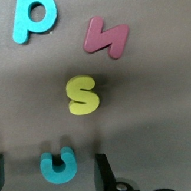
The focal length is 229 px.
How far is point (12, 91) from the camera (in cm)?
14.9
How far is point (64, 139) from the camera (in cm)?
15.6
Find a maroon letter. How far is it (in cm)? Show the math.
Pixel: (107, 37)
Edge pixels: (86, 32), (125, 44)
Apparent size = √((125 − 86)² + (44 − 32)²) = 41 px
Real size ≈ 2.5 cm
Depth = focal length × real size ÷ apparent size = 229 × 2.5 ÷ 41 = 14.0 cm
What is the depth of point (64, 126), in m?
0.155
